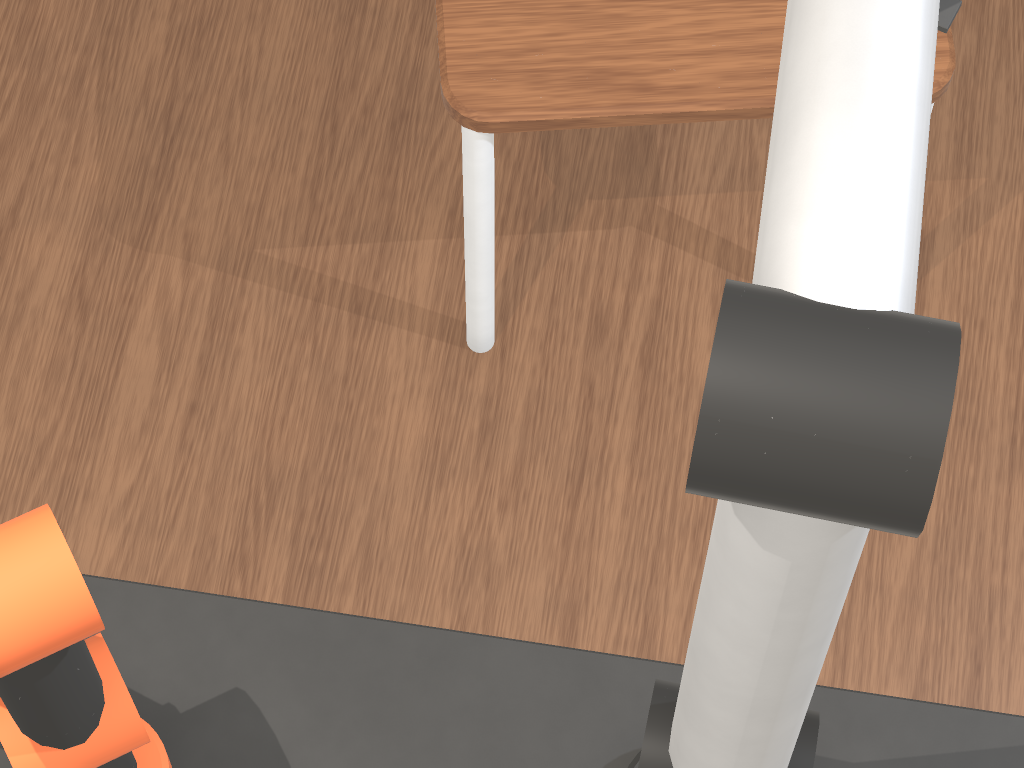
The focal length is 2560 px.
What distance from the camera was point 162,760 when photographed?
63.42 inches

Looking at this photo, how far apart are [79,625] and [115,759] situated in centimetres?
26.8

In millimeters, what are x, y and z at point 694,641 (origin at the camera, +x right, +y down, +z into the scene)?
(93, 131, 1303)

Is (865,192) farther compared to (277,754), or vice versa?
(277,754)

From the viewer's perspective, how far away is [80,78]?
2.697 metres

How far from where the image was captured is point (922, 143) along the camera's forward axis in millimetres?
1129

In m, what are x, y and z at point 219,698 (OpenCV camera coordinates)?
(-0.190, 0.205, 1.664)

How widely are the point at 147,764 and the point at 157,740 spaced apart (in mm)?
17

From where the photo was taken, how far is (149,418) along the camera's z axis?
2.530 meters

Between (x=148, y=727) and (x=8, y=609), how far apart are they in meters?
0.367

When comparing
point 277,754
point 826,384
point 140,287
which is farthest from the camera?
point 140,287

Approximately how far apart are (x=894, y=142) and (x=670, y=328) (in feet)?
4.805

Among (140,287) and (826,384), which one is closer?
(826,384)

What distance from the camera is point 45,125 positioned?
2672 millimetres

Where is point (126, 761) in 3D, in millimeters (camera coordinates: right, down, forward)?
(-236, 231, 1561)

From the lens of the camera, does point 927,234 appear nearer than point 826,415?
No

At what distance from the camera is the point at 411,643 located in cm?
168.1

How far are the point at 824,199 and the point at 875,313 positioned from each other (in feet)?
0.206

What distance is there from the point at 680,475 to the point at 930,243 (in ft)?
1.212

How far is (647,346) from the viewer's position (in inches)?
101.05

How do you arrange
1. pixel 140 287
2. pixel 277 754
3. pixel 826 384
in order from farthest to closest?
pixel 140 287
pixel 277 754
pixel 826 384

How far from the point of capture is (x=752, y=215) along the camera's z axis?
263.1 cm

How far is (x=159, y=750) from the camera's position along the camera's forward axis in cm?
161.3
